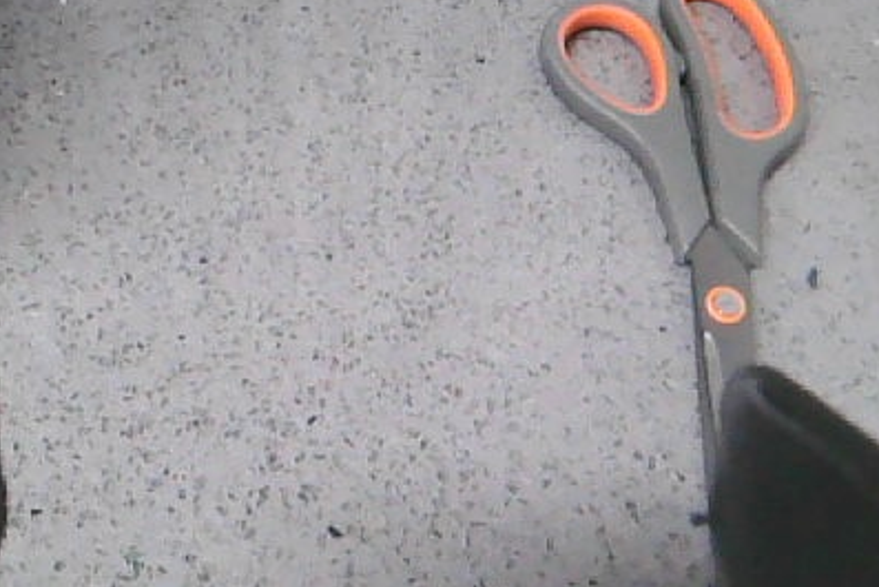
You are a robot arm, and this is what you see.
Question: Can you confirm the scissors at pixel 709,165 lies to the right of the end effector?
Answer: Yes.

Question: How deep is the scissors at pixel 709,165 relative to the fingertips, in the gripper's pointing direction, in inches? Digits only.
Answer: 7.6

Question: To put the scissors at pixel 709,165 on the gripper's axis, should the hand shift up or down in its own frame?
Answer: down

